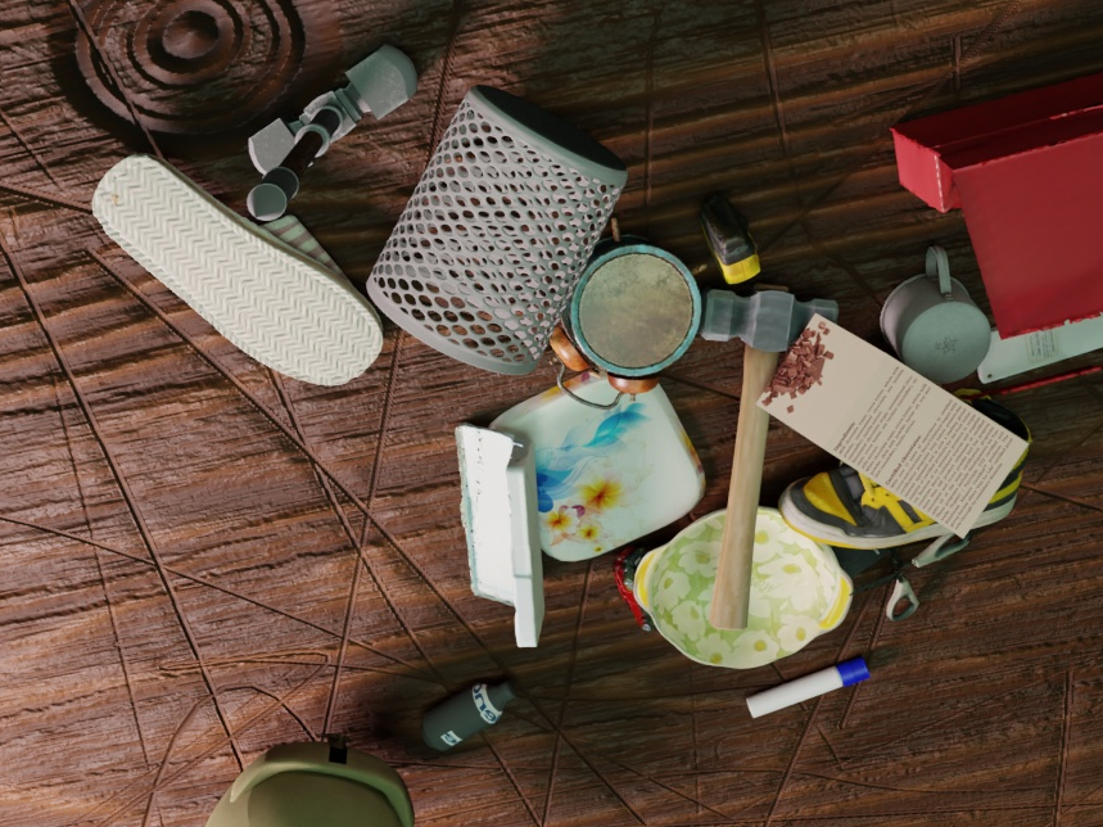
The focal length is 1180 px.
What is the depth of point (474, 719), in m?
1.232
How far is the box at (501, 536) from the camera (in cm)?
112.1
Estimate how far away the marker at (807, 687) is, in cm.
127.6
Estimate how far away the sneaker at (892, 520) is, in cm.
109.1
